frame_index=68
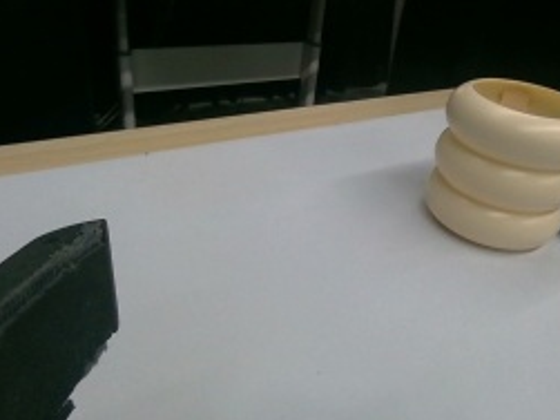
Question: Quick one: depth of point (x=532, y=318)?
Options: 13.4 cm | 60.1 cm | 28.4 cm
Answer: 28.4 cm

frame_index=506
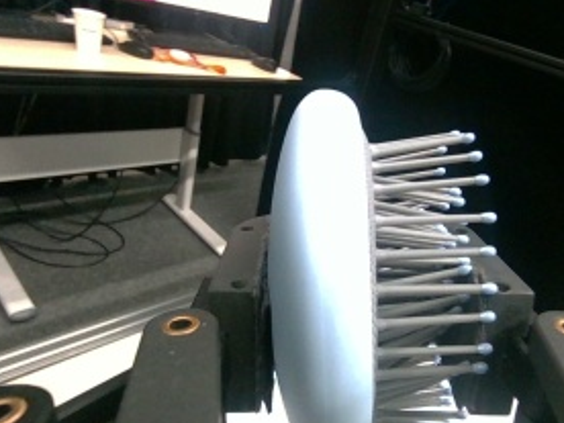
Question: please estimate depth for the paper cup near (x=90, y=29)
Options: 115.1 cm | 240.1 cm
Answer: 115.1 cm

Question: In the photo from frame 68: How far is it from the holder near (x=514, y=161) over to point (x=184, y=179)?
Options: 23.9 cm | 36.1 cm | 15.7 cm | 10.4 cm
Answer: 23.9 cm

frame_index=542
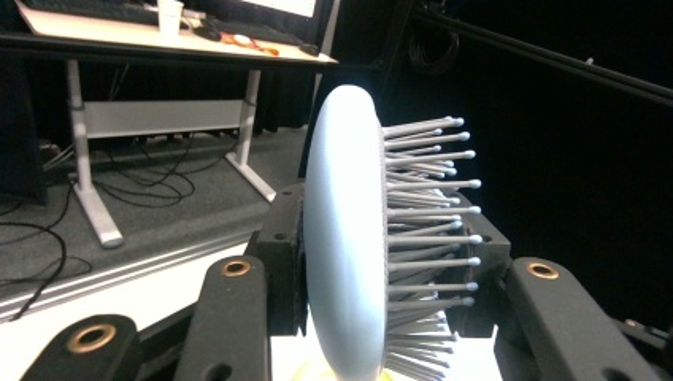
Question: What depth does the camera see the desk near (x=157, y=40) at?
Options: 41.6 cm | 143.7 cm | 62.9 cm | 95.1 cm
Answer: 95.1 cm

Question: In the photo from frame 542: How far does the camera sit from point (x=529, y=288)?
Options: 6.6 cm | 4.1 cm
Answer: 6.6 cm

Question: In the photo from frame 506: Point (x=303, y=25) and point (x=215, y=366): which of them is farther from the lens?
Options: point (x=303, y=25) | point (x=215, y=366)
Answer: point (x=303, y=25)

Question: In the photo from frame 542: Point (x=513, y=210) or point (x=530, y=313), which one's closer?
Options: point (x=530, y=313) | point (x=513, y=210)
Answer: point (x=530, y=313)

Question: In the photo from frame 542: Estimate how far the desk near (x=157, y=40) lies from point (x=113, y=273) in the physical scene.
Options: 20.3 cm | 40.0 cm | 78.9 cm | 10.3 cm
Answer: 78.9 cm

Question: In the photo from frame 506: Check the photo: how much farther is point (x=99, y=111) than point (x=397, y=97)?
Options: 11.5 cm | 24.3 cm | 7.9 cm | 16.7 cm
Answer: 24.3 cm

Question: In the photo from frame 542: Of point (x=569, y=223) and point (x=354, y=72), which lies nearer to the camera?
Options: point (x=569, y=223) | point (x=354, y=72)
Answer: point (x=569, y=223)

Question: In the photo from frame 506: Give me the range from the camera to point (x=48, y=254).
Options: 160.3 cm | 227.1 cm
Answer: 160.3 cm

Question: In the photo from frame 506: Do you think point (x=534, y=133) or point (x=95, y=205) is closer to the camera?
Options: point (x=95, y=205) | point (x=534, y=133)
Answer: point (x=534, y=133)

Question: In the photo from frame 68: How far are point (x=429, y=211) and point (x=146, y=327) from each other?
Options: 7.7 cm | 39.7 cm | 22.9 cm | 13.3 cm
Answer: 22.9 cm

